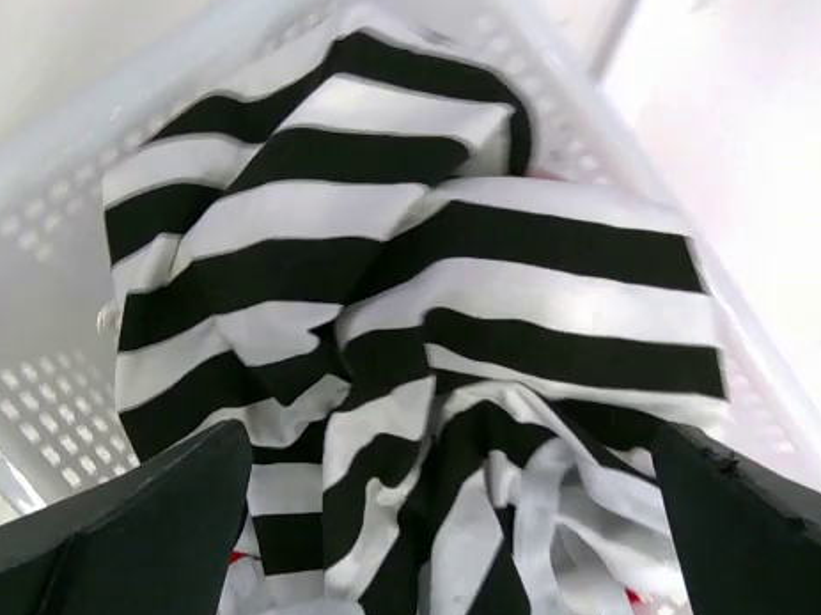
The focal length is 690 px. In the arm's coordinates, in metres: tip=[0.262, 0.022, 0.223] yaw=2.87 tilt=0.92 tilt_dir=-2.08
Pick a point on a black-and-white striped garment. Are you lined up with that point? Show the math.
Black-and-white striped garment: pixel (451, 348)
Where the gripper would land, going straight down: (403, 414)
Gap right in the picture: about 0.015 m
Gap up in the picture: about 0.020 m
Picture right, in the arm's axes = (cos(yaw), sin(yaw)) = (cos(2.87), sin(2.87)) = (-0.963, 0.268)
Picture up, in the arm's axes = (-sin(yaw), cos(yaw)) = (-0.268, -0.963)
Move = gap right * picture right + gap up * picture up = 0.015 * (-0.963, 0.268) + 0.020 * (-0.268, -0.963) = (-0.020, -0.015) m
Target = tip + move = (0.262, 0.022) + (-0.020, -0.015) = (0.242, 0.007) m
Length of the move = sqrt((-0.020)^2 + (-0.015)^2) = 0.025 m
Lined up (within 0.02 m)? 0.025 >= 0.02, so no
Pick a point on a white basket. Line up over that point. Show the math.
White basket: pixel (6, 362)
Where the gripper would land, going straight down: (403, 414)
Gap right in the picture: about -0.135 m
Gap up in the picture: about 0.013 m
Picture right, in the arm's axes = (cos(yaw), sin(yaw)) = (cos(2.87), sin(2.87)) = (-0.963, 0.268)
Picture up, in the arm's axes = (-sin(yaw), cos(yaw)) = (-0.268, -0.963)
Move = gap right * picture right + gap up * picture up = -0.135 * (-0.963, 0.268) + 0.013 * (-0.268, -0.963) = (0.127, -0.049) m
Target = tip + move = (0.262, 0.022) + (0.127, -0.049) = (0.389, -0.027) m
Length of the move = sqrt(0.127^2 + (-0.049)^2) = 0.136 m
Lined up before moving (within 0.02 m)? 0.136 >= 0.02, so no
